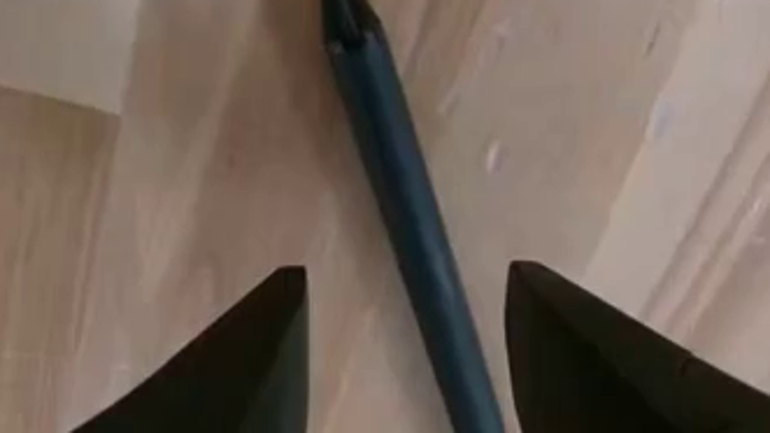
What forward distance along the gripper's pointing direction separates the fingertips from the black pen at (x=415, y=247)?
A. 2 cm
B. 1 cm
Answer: A
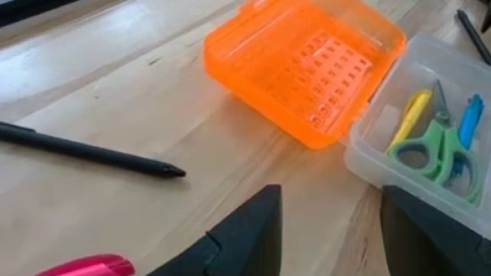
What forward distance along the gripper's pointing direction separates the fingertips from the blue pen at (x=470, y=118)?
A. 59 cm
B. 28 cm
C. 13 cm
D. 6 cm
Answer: B
